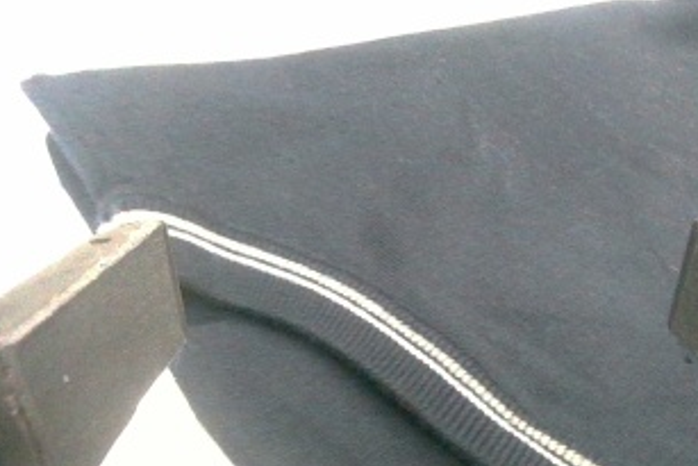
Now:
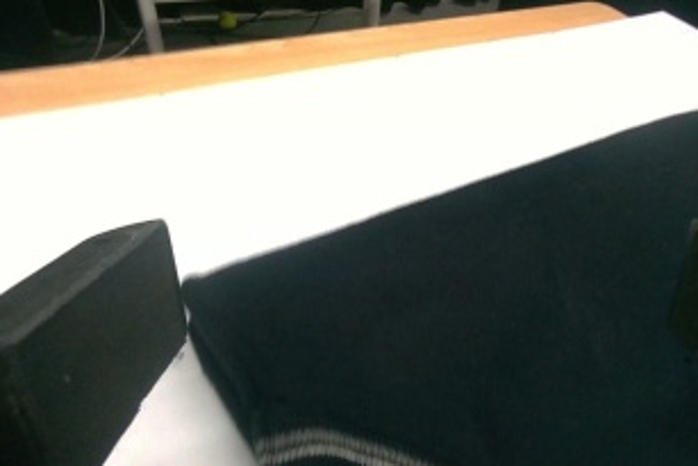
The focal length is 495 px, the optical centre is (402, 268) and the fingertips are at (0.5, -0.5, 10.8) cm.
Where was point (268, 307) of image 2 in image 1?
[132, 112]
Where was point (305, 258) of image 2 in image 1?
[183, 77]
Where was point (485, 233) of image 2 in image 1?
[397, 79]
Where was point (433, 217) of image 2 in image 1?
[339, 61]
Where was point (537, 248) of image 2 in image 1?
[454, 98]
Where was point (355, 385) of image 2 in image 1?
[227, 191]
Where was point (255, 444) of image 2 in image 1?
[96, 228]
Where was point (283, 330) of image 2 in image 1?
[146, 134]
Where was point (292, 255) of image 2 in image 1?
[167, 73]
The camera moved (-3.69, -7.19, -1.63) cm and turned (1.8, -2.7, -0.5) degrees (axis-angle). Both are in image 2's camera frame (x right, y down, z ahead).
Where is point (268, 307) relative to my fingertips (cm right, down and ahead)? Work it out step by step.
Match in image 1: (132, 112)
Lens distortion: small
Without the rotation = (132, 112) rotated by (-1.8, 2.7, 0.5) degrees = (165, 130)
Shift in y = 130 - 307 = -177 px
Pixels from centre = 130 - 268 = -138 px
Depth = (focal length * move down - pixels from centre * move ahead) / shift = (495 * (-7.19) - (-138) * (-1.63)) / (-177) = (-3559.05 - 224.94) / (-177) = -3783.99 / (-177) = 21.4 cm
Right of the camera = (x - centre x) * depth / focal length = (268 - 402) * 21.4 / 495 = -5.8 cm
Down from the camera = (y - centre y) * depth / focal length = (307 - 268) * 21.4 / 495 = 1.7 cm
Offset = (right, down, depth) - fingertips = (-5.8, 1.7, 21.4) - (0.5, -0.5, 10.8) = (-6.3, 2.2, 10.6) cm
Is that point where the fingertips would close? no
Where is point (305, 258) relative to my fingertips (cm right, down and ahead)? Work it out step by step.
Match in image 1: (183, 77)
Lens distortion: small
Without the rotation = (183, 77) rotated by (-1.8, 2.7, 0.5) degrees = (214, 96)
Shift in y = 96 - 258 = -162 px
Pixels from centre = 96 - 268 = -172 px
Depth = (focal length * move down - pixels from centre * move ahead) / shift = (495 * (-7.19) - (-172) * (-1.63)) / (-162) = (-3559.05 - 280.36) / (-162) = -3839.41 / (-162) = 23.7 cm
Right of the camera = (x - centre x) * depth / focal length = (305 - 402) * 23.7 / 495 = -4.6 cm
Down from the camera = (y - centre y) * depth / focal length = (258 - 268) * 23.7 / 495 = -0.5 cm
Offset = (right, down, depth) - fingertips = (-4.6, -0.5, 23.7) - (0.5, -0.5, 10.8) = (-5.1, 0.0, 12.9) cm
Is that point where the fingertips would close? no
